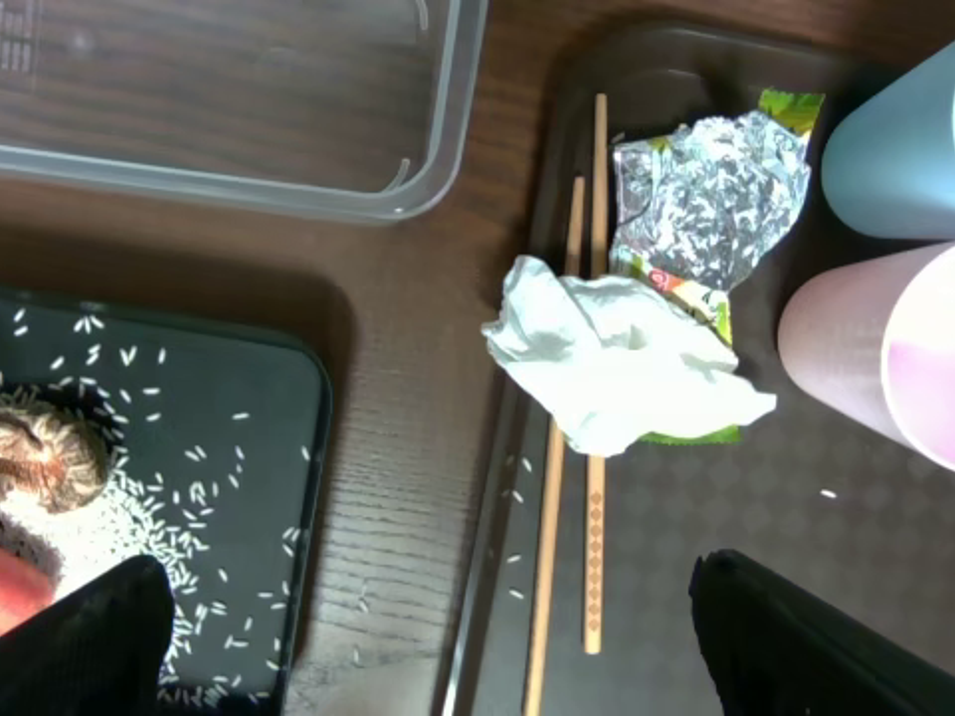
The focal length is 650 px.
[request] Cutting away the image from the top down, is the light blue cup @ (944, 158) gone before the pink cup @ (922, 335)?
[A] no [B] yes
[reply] B
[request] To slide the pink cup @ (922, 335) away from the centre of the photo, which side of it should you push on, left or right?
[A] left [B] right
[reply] A
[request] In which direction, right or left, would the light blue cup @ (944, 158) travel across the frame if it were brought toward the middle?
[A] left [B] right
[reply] A
